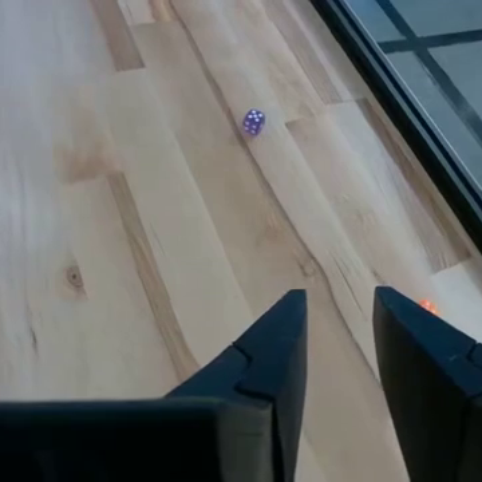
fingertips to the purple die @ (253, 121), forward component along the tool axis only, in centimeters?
The gripper's remaining advance to be level with the purple die @ (253, 121) is 25.2 cm.
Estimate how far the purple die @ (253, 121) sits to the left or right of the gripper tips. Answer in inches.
To line the gripper up with the purple die @ (253, 121), it needs to move 2.0 in left.
